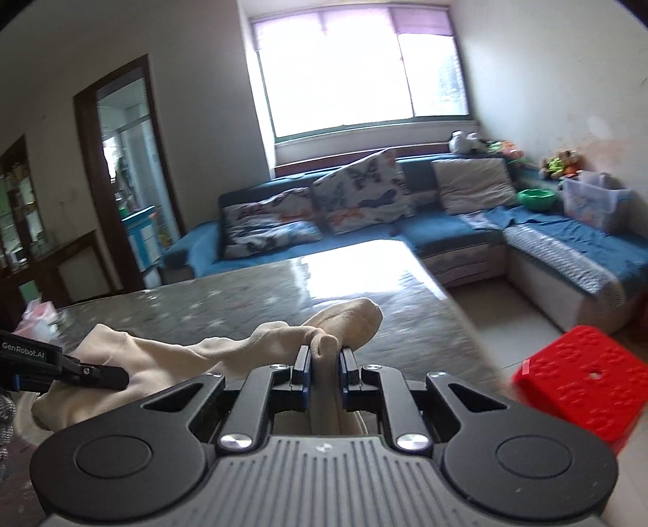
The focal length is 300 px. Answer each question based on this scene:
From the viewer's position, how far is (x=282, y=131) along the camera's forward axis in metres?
2.63

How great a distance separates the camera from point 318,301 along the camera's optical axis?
46.4 centimetres

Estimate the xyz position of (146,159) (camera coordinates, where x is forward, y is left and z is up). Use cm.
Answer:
(368.5, 270.0, 183.8)

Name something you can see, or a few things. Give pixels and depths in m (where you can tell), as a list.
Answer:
- blue sofa (446, 227): 1.614 m
- red stool (583, 377)
- table (243, 296): 0.527 m

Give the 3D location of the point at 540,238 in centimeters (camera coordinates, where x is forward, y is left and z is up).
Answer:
(122.1, -107.9, 21.4)

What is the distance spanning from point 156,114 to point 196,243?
125.4 cm

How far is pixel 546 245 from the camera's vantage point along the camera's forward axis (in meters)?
1.16

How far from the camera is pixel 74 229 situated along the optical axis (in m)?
2.11

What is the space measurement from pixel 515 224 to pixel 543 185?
0.56m

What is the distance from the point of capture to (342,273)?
539mm

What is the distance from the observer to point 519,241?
133.2cm

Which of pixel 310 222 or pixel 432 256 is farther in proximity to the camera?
pixel 310 222

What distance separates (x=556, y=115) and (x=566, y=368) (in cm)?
200.3

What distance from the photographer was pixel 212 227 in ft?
6.13

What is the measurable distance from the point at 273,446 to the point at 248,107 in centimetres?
230.8

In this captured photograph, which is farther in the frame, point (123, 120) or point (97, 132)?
point (123, 120)

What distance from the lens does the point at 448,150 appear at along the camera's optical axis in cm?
223.7

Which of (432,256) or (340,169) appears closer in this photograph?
(432,256)
